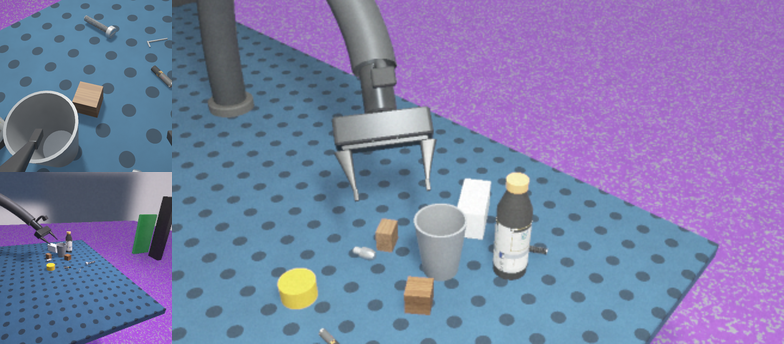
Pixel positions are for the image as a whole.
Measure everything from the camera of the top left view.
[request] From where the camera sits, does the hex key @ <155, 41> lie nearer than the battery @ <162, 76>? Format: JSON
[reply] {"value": false}
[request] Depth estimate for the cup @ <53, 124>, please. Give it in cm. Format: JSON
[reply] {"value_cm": 25.9}
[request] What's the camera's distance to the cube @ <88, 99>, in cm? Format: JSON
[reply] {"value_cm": 26.3}
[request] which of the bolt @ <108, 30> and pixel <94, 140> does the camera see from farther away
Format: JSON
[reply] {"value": "bolt @ <108, 30>"}
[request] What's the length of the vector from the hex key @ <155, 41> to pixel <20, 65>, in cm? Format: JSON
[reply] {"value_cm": 25.8}
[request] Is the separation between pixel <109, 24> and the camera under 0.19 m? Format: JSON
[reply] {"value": false}
